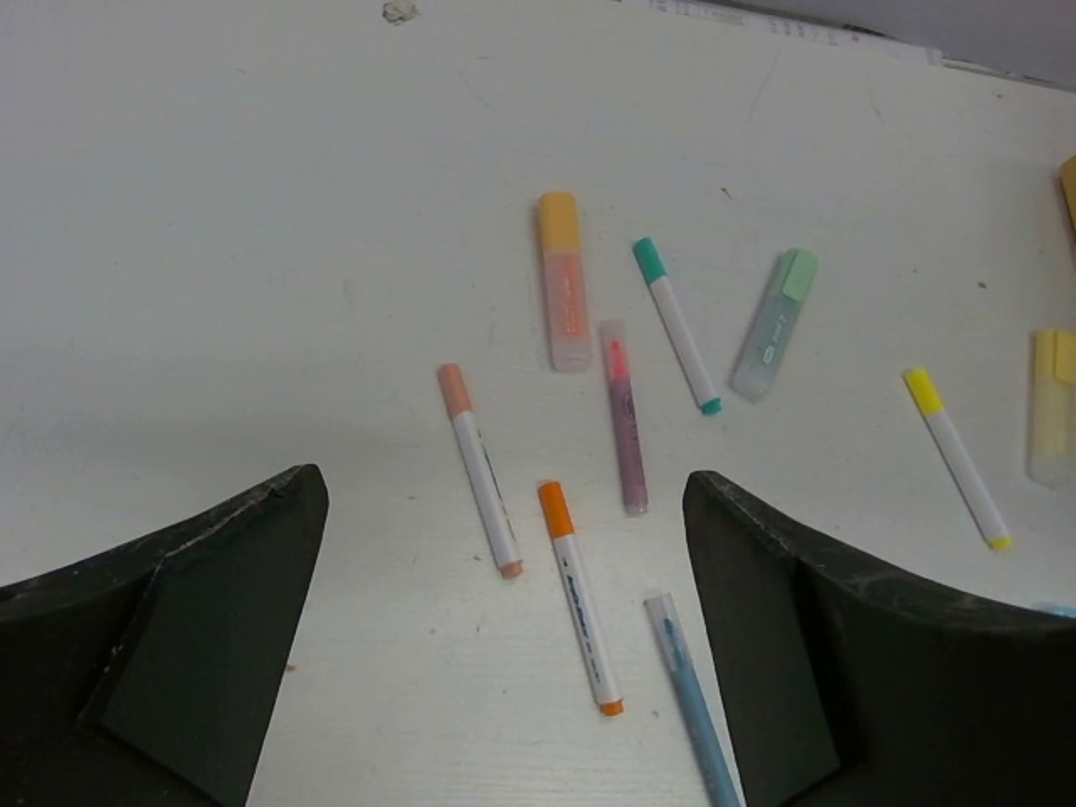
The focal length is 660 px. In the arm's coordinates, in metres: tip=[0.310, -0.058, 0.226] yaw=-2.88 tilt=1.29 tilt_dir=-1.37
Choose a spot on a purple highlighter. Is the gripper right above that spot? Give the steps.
Purple highlighter: pixel (629, 454)
Spot straight below the gripper: (429, 598)
Gap right in the picture: about 0.108 m
Gap up in the picture: about 0.082 m
Picture right, in the arm's axes = (cos(yaw), sin(yaw)) = (cos(-2.88), sin(-2.88)) = (-0.966, -0.259)
Picture up, in the arm's axes = (-sin(yaw), cos(yaw)) = (0.259, -0.966)
Move = gap right * picture right + gap up * picture up = 0.108 * (-0.966, -0.259) + 0.082 * (0.259, -0.966) = (-0.083, -0.107) m
Goal = tip + move = (0.310, -0.058) + (-0.083, -0.107) = (0.227, -0.165) m
Distance to move = sqrt((-0.083)^2 + (-0.107)^2) = 0.135 m
Lined up (within 0.02 m)? 0.135 >= 0.02, so no
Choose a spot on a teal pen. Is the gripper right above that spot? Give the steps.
Teal pen: pixel (659, 606)
Spot straight below the gripper: (429, 598)
Gap right in the picture: about 0.124 m
Gap up in the picture: about -0.001 m
Picture right, in the arm's axes = (cos(yaw), sin(yaw)) = (cos(-2.88), sin(-2.88)) = (-0.966, -0.259)
Picture up, in the arm's axes = (-sin(yaw), cos(yaw)) = (0.259, -0.966)
Move = gap right * picture right + gap up * picture up = 0.124 * (-0.966, -0.259) + (-0.001) * (0.259, -0.966) = (-0.120, -0.031) m
Goal = tip + move = (0.310, -0.058) + (-0.120, -0.031) = (0.190, -0.089) m
Distance to move = sqrt((-0.120)^2 + (-0.031)^2) = 0.124 m
Lined up (within 0.02 m)? 0.124 >= 0.02, so no
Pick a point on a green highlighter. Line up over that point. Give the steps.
Green highlighter: pixel (794, 276)
Spot straight below the gripper: (429, 598)
Gap right in the picture: about 0.223 m
Gap up in the picture: about 0.208 m
Picture right, in the arm's axes = (cos(yaw), sin(yaw)) = (cos(-2.88), sin(-2.88)) = (-0.966, -0.259)
Picture up, in the arm's axes = (-sin(yaw), cos(yaw)) = (0.259, -0.966)
Move = gap right * picture right + gap up * picture up = 0.223 * (-0.966, -0.259) + 0.208 * (0.259, -0.966) = (-0.162, -0.259) m
Goal = tip + move = (0.310, -0.058) + (-0.162, -0.259) = (0.148, -0.317) m
Distance to move = sqrt((-0.162)^2 + (-0.259)^2) = 0.305 m
Lined up already (within 0.02 m)? 0.305 >= 0.02, so no
